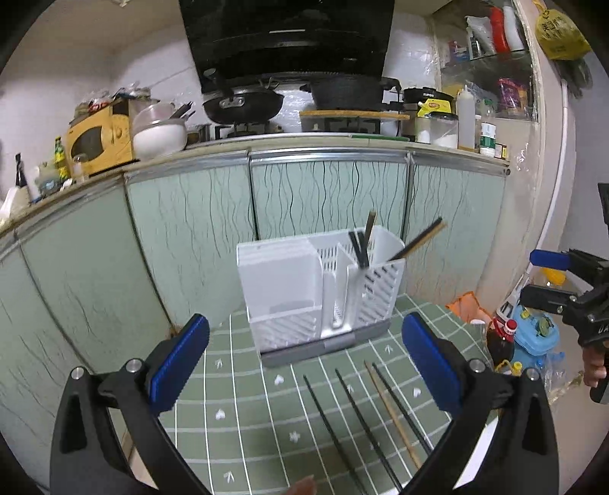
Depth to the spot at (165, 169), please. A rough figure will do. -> Roughly 23in.
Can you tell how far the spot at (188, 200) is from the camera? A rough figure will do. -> Roughly 25in.
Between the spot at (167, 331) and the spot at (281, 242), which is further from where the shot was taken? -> The spot at (167, 331).
